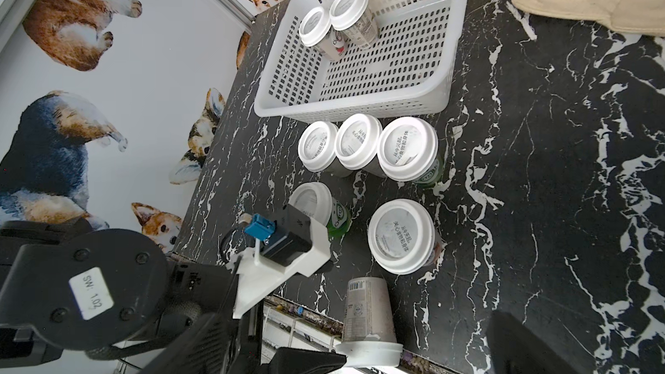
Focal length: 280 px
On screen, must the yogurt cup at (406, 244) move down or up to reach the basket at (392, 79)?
Up
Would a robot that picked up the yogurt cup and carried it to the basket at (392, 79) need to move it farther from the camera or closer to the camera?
Farther
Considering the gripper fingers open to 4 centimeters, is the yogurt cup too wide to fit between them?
Yes
